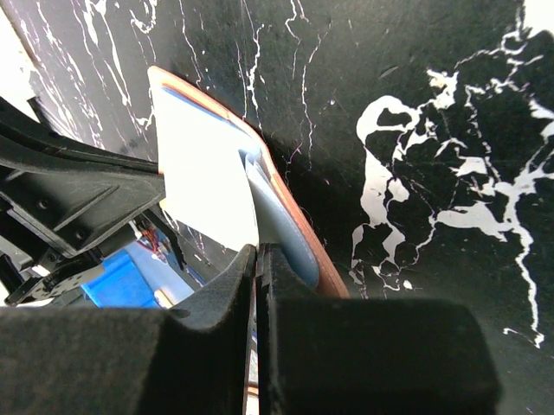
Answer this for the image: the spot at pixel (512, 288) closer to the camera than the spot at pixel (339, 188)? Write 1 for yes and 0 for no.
1
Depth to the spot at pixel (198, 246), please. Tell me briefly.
Depth: 31.8 cm.
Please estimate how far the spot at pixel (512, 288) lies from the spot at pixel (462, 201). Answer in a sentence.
I get 3.1 cm.
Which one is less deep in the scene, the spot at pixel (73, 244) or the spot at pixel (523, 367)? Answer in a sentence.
It's the spot at pixel (523, 367).
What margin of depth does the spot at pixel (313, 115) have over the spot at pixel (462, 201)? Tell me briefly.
Something like 2.3 cm.
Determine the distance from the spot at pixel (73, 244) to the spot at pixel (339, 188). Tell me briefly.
~18.5 cm
